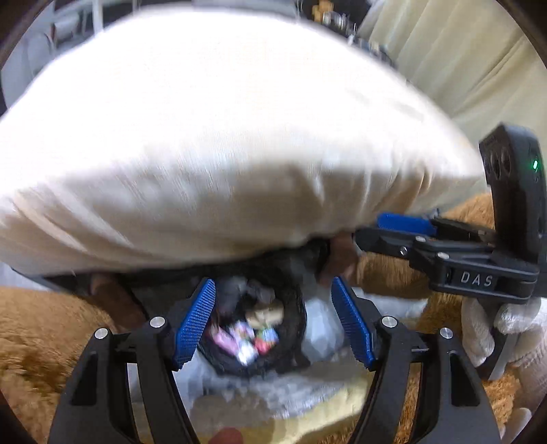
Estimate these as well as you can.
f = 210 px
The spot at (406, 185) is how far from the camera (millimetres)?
Somewhere near 266 mm.
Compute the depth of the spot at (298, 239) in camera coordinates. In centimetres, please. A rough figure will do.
Approximately 30 cm.
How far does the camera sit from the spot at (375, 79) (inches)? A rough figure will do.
14 in from the camera.
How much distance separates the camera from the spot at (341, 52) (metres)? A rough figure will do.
It's about 0.40 m away.
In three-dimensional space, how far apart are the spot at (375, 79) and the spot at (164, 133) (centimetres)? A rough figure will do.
It's about 47 cm.
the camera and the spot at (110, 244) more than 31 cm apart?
No.
